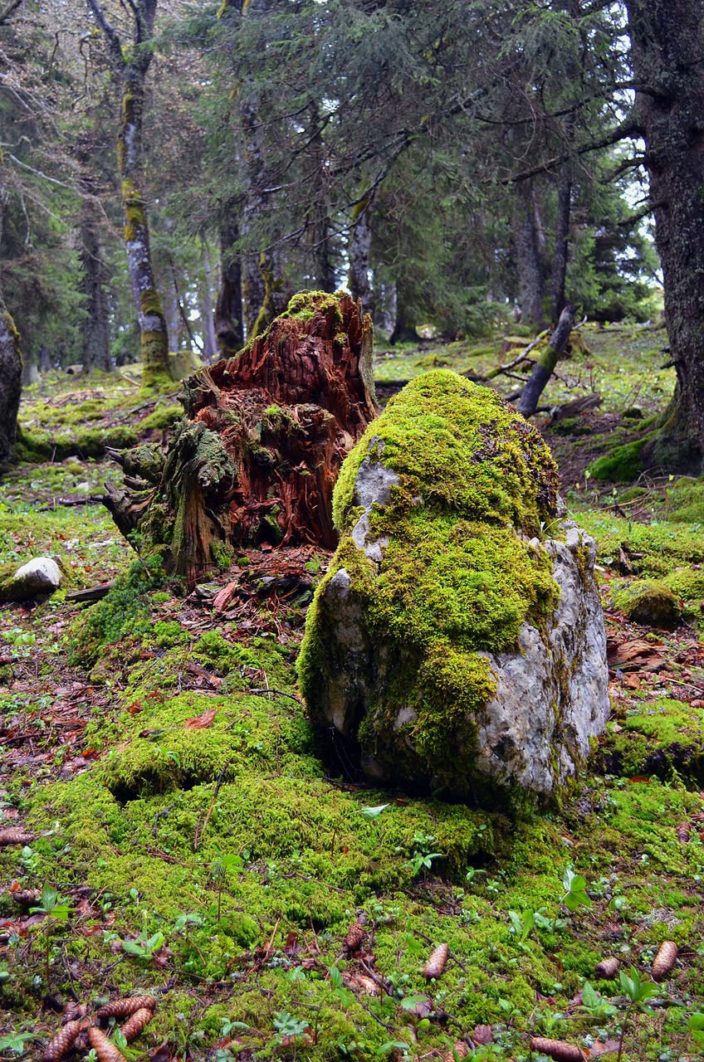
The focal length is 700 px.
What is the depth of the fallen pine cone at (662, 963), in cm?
232.6
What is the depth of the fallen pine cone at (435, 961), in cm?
227.3
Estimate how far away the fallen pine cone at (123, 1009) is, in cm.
202.7
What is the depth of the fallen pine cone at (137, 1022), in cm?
196.9
